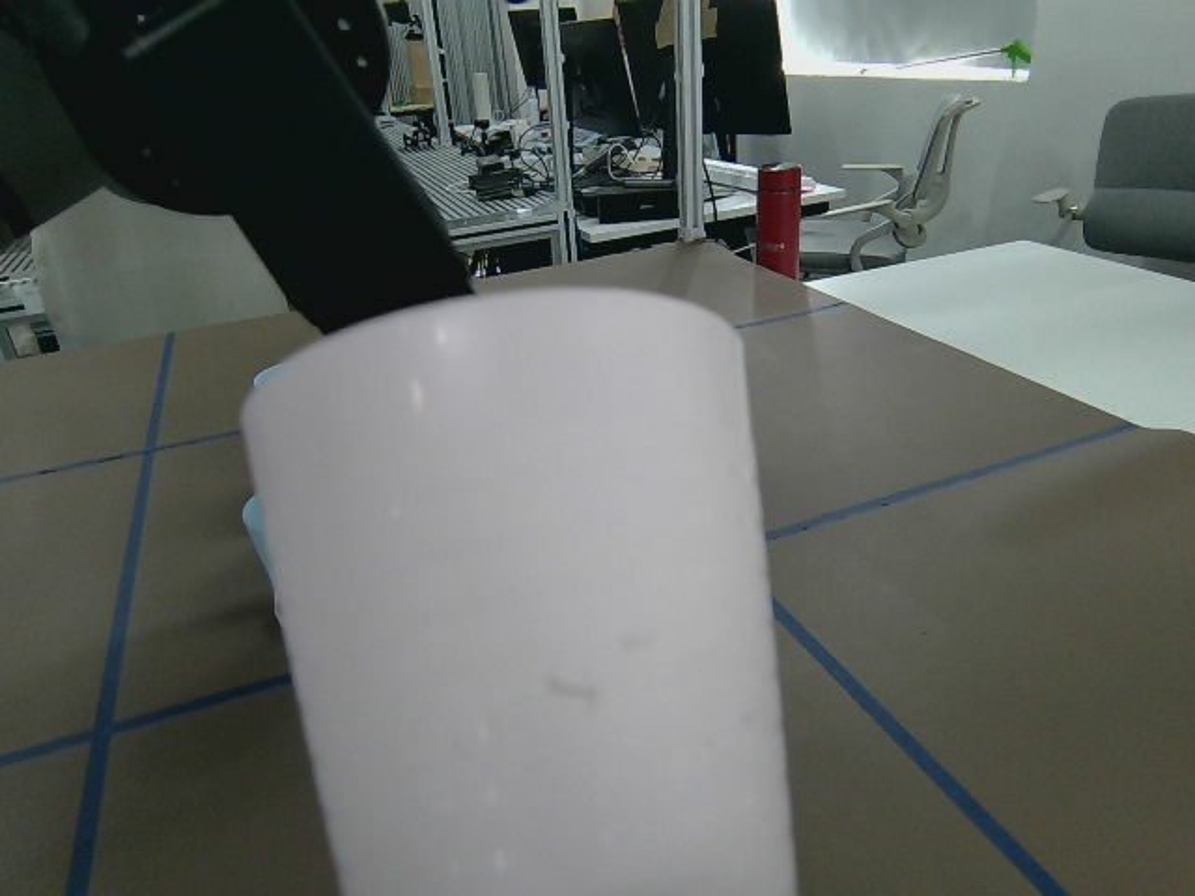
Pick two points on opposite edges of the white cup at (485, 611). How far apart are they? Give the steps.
Real size ≈ 8.1 cm
Endpoints: (284, 634), (767, 581)
Apparent size = √((767 - 284)² + (634 - 581)²) = 486 px
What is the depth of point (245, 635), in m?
0.563
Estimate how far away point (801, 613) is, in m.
0.540
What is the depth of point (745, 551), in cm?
14.4
